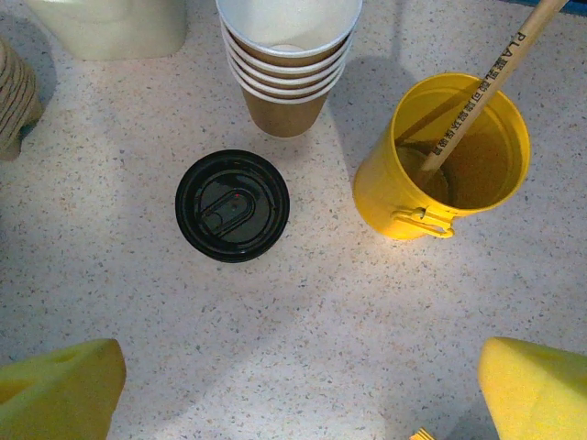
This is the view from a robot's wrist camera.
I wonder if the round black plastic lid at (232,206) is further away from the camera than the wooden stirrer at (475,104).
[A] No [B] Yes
[B] Yes
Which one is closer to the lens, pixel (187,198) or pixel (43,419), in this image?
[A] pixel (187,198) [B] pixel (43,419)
[B] pixel (43,419)
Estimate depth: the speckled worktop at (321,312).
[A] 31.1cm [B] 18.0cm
[A] 31.1cm
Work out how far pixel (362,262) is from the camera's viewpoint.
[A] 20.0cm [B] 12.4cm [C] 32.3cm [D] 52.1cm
[C] 32.3cm
